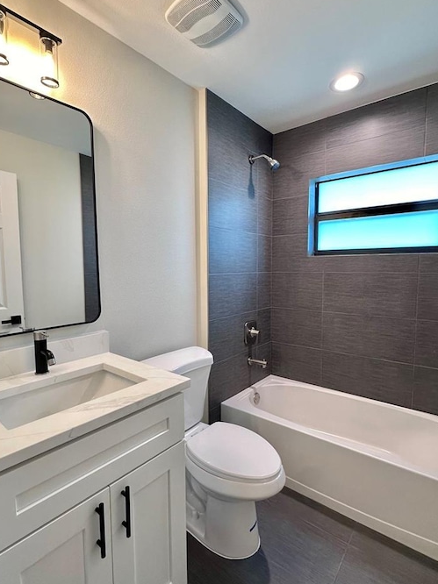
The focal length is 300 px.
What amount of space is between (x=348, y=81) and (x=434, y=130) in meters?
0.61

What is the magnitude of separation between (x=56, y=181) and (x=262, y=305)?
1.73 metres

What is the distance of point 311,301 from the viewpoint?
7.90 ft

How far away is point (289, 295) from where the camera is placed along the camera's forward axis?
251cm

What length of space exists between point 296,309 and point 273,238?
63 centimetres

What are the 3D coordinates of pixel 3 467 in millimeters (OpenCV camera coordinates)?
(-470, 381, 643)

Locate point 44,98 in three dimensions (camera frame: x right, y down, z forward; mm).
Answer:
(-696, -771, 1174)

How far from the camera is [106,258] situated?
1443mm

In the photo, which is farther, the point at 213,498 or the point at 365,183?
the point at 365,183

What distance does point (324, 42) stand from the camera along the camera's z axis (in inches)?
58.4

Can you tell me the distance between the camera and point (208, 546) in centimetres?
149

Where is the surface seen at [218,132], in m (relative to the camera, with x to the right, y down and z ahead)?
(-0.01, -1.04, 1.96)

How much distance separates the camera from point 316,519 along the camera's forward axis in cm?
168

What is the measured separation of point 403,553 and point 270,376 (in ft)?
4.40

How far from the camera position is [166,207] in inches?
67.6

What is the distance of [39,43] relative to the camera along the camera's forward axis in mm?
1148

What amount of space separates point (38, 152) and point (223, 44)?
1020 mm

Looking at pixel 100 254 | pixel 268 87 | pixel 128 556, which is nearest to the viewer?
pixel 128 556

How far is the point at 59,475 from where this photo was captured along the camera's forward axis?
753 mm

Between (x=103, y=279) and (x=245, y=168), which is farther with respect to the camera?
(x=245, y=168)

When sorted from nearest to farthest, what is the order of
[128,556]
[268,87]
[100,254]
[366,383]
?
[128,556] → [100,254] → [268,87] → [366,383]

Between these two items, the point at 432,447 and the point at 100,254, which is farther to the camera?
the point at 432,447

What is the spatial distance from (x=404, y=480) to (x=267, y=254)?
5.53ft
